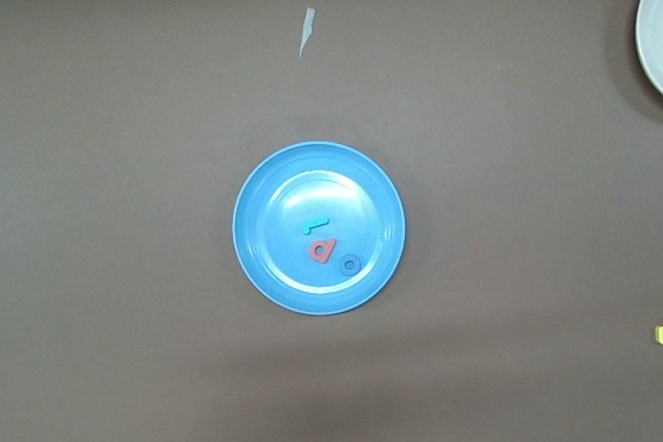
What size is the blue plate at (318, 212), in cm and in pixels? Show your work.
Actual size ≈ 19.8 cm
Opposite edges: (318, 142), (318, 314)
Size in pixels = 314 - 142 = 172 px
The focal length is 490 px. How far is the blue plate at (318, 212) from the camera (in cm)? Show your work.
Distance from the camera = focal length · actual size / size in pixels = 490 · 19.8 / 172 = 56.4 cm
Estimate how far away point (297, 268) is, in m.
0.580
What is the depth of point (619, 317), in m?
0.592
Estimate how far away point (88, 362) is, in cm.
60.3
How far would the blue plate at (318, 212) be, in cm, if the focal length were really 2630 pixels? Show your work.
Distance from the camera = focal length · actual size / size in pixels = 2630 · 19.8 / 172 = 302.8 cm
